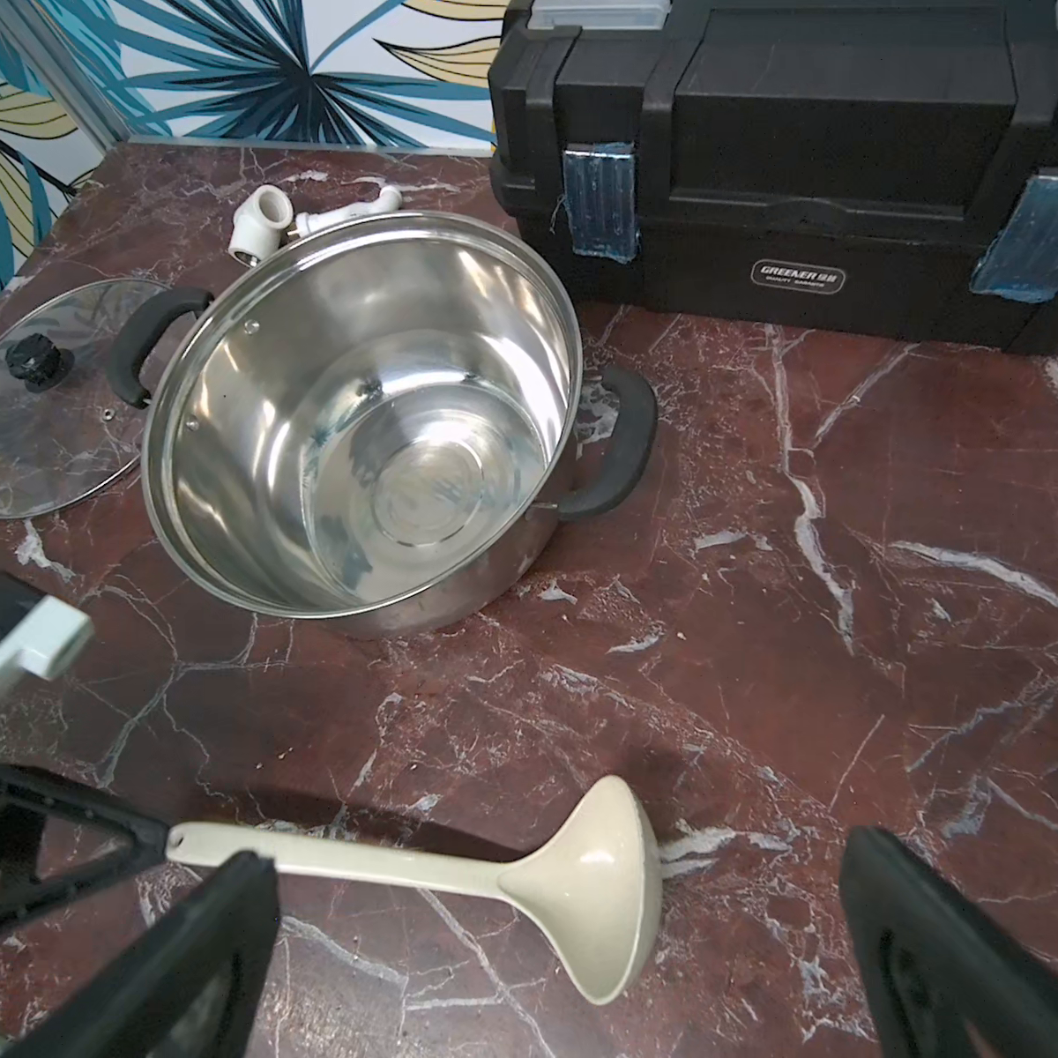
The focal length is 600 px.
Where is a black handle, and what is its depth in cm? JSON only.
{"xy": [144, 328], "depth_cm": 37.5}
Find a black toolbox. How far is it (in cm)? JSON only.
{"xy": [838, 137], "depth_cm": 32.3}
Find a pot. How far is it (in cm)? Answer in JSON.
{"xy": [355, 443], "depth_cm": 46.4}
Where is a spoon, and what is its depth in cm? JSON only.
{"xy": [584, 887], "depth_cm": 29.4}
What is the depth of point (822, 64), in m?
0.310
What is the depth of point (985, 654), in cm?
34.6
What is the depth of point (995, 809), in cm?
31.4
